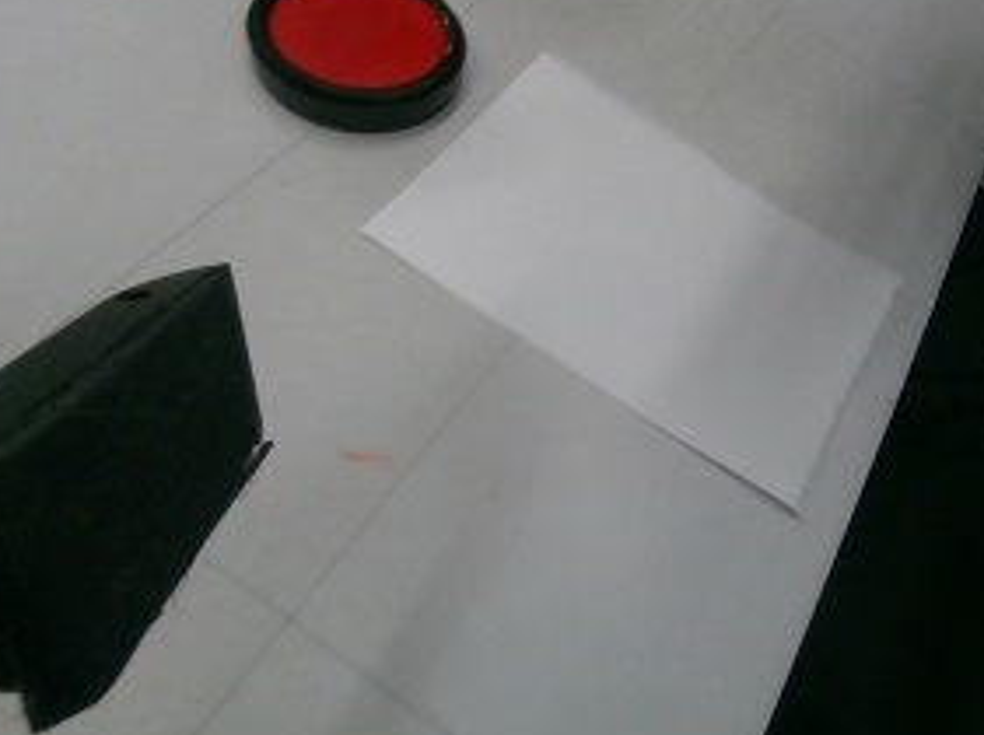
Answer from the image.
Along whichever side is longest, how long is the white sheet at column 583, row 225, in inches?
5.8
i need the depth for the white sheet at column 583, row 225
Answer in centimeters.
24.5
